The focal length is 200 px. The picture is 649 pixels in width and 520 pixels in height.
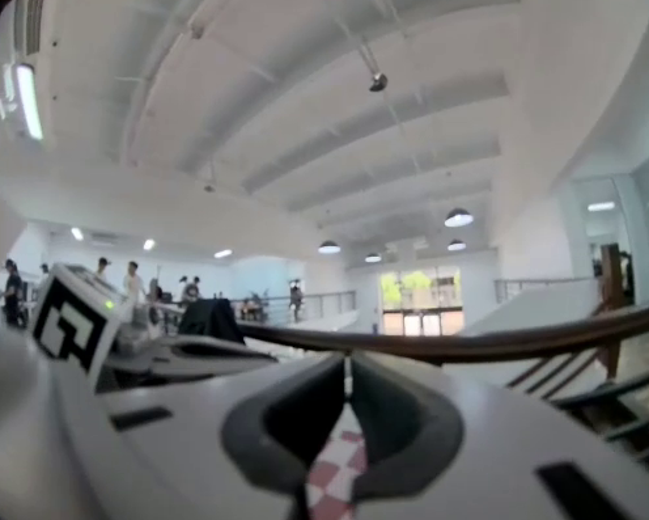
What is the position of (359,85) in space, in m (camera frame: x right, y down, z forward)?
(0.406, -2.324, 2.071)

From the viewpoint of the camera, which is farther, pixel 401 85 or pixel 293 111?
pixel 293 111

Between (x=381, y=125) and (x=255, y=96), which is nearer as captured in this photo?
(x=255, y=96)

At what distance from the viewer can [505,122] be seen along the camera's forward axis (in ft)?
6.645

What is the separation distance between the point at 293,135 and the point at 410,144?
81.87 inches

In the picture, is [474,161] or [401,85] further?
[474,161]

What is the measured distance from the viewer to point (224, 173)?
11.908 ft

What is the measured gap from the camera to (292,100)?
226.4 centimetres

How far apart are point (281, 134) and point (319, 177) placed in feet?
4.512

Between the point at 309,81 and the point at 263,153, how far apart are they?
1.745 m

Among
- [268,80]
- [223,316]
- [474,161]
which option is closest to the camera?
[223,316]

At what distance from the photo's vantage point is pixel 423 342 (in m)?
0.452

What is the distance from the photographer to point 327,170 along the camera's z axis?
388.7 centimetres

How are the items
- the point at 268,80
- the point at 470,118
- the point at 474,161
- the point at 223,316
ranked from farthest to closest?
the point at 474,161 > the point at 470,118 > the point at 268,80 > the point at 223,316

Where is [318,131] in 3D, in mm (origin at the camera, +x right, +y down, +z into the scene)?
(-134, -2125, 2922)

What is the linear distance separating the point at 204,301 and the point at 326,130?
3.195 m

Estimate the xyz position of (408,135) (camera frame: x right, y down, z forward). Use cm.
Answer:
(141.4, -215.8, 284.8)

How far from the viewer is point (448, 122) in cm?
244.2

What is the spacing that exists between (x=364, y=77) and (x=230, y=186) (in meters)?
3.400

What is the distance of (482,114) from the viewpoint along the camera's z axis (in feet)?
6.947

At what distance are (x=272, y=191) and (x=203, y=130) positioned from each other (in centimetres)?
211.8

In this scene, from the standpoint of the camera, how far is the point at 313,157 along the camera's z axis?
132.17 inches

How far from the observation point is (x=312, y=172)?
3929 mm
